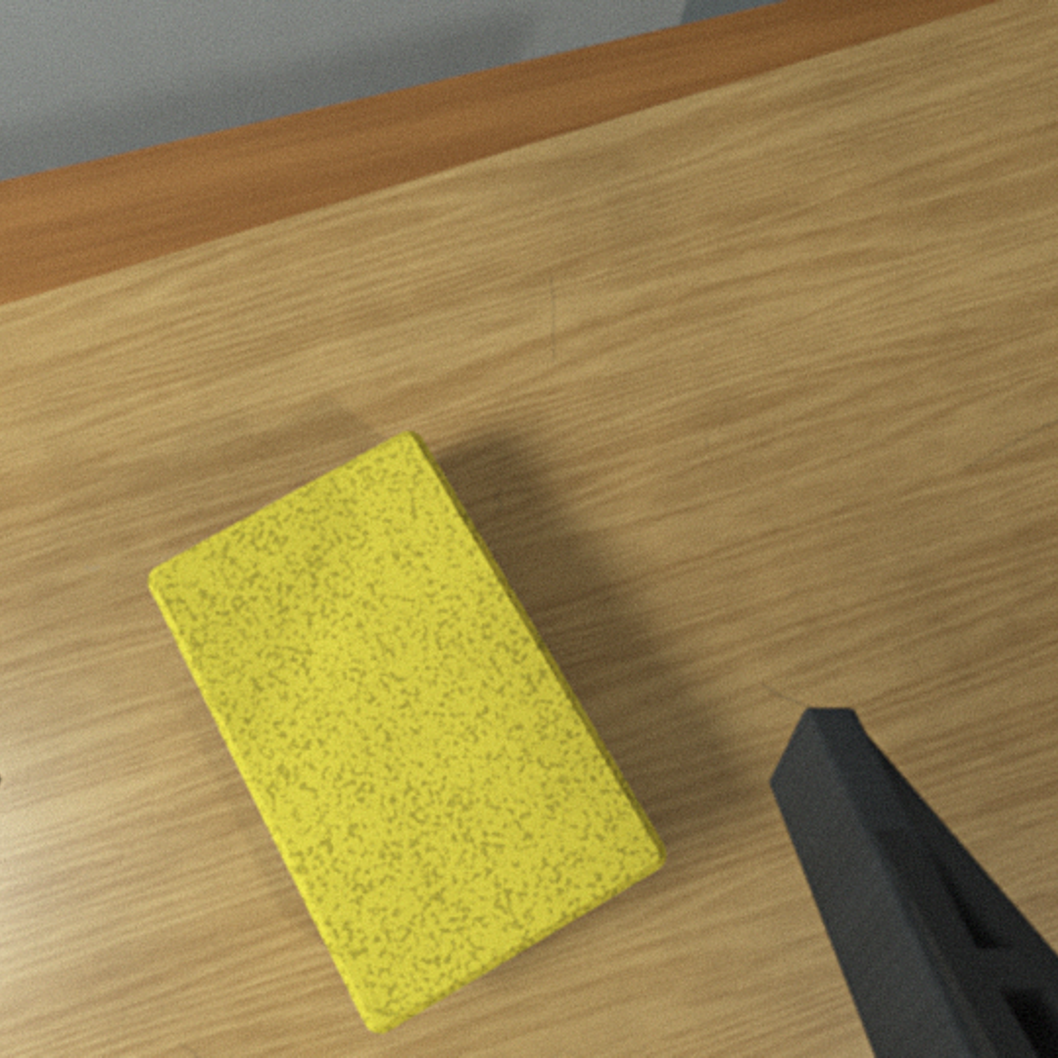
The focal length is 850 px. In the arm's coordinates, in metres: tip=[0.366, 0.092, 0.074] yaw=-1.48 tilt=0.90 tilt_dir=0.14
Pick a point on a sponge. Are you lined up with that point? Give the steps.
Sponge: at (402, 729)
Going straight down, the gripper lands at: (413, 729)
Offset right in the image ≈ -0.003 m
Offset up in the image ≈ -0.001 m
Image right, in the arm's axes = (cos(yaw), sin(yaw)) = (cos(-1.48), sin(-1.48)) = (0.091, -0.996)
Image up, in the arm's axes = (-sin(yaw), cos(yaw)) = (0.996, 0.091)
Move = offset right × image right + offset up × image up = -0.003 × (0.091, -0.996) + (-0.001) × (0.996, 0.091) = (-0.001, 0.003) m
Target = tip + move = (0.366, 0.092) + (-0.001, 0.003) = (0.365, 0.095) m
Distance to move = √((-0.001)² + 0.003²) = 0.003 m
Lined up (within 0.02 m)? 0.003 < 0.02, so yes
